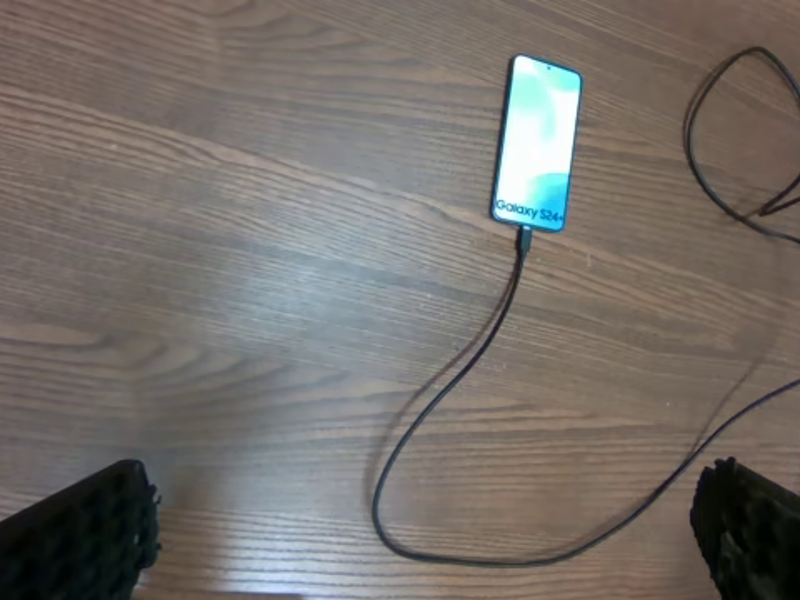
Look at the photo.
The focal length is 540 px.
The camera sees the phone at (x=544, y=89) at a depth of 50.2 cm.
